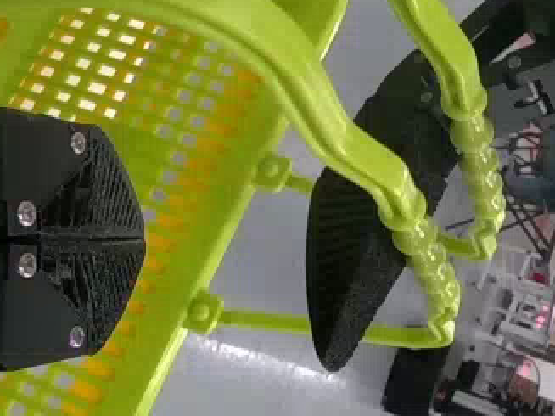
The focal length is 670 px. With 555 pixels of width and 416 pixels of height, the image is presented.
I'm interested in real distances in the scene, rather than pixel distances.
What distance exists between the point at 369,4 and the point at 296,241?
0.95 meters

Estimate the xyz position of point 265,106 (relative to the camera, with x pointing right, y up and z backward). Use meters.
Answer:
(-0.006, 0.058, -0.388)

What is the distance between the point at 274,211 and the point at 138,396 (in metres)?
2.02

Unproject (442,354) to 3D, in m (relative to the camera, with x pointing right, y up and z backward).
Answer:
(1.045, -0.931, -4.128)

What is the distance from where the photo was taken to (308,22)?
40.1 centimetres

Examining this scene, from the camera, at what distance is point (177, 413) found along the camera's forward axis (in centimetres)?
219.8

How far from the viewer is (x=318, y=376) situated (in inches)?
124.99

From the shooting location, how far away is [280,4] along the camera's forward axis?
0.41 meters

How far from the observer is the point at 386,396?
4.21m

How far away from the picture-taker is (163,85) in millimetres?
411

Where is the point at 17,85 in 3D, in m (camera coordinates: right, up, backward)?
(-0.157, 0.075, -0.436)

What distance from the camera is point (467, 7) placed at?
11.704 feet

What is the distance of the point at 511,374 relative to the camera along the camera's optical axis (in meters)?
8.04

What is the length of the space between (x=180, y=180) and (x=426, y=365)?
13.199ft

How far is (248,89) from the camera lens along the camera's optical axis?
395 millimetres
